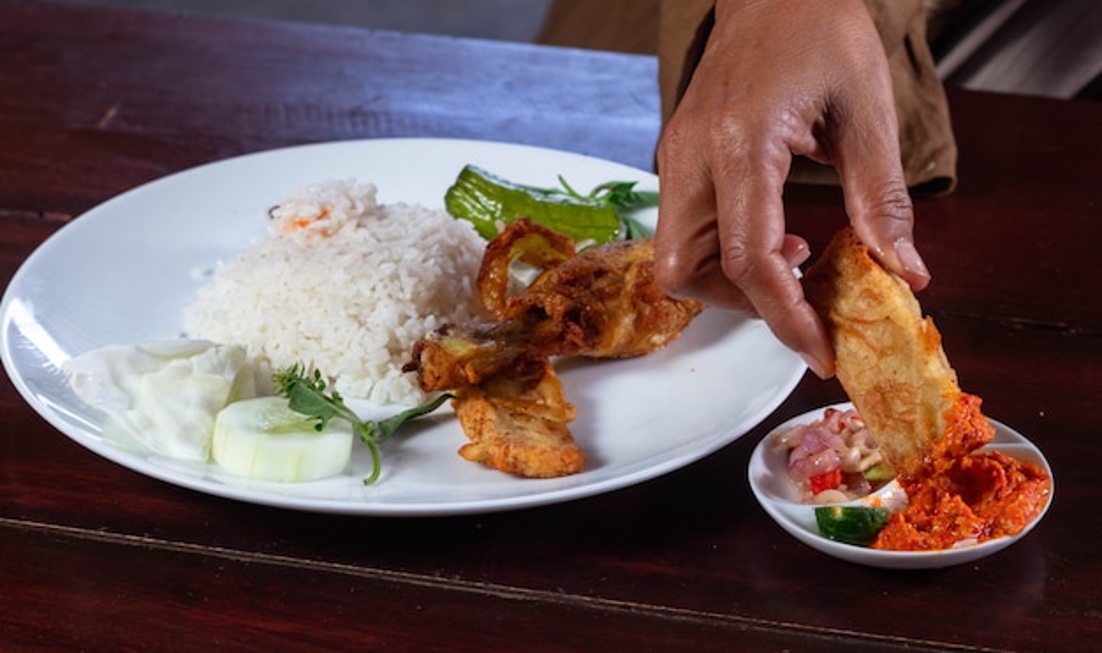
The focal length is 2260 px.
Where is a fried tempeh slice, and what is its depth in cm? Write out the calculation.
Position in the image: (884, 352)
Edge pixels: (835, 236), (928, 454)
Size in the image = sqrt((928 - 835)**2 + (454 - 236)**2) = 237 px
Real size ~ 7.0 cm
Distance = focal length * real size / size in the image = 2260 * 7.0 / 237 = 66.8 cm
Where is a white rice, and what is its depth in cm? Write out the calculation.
Position in the image: (344, 287)
Edge pixels: (185, 319), (481, 259)
Size in the image = sqrt((481 - 185)**2 + (319 - 259)**2) = 302 px
Real size ~ 10.6 cm
Distance = focal length * real size / size in the image = 2260 * 10.6 / 302 = 79.3 cm
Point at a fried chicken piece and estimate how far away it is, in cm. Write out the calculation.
Position in the image: (541, 333)
Edge pixels: (460, 453), (643, 242)
Size in the image = sqrt((643 - 460)**2 + (453 - 242)**2) = 279 px
Real size ~ 9.3 cm
Distance = focal length * real size / size in the image = 2260 * 9.3 / 279 = 75.3 cm
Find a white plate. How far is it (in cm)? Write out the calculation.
Position in the image: (803, 513)
Edge pixels: (754, 495), (1043, 513)
Size in the image = sqrt((1043 - 754)**2 + (513 - 495)**2) = 290 px
Real size ~ 8.7 cm
Distance = focal length * real size / size in the image = 2260 * 8.7 / 290 = 67.8 cm
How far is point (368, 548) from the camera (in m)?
0.680
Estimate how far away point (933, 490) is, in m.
0.662
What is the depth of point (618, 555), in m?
0.677
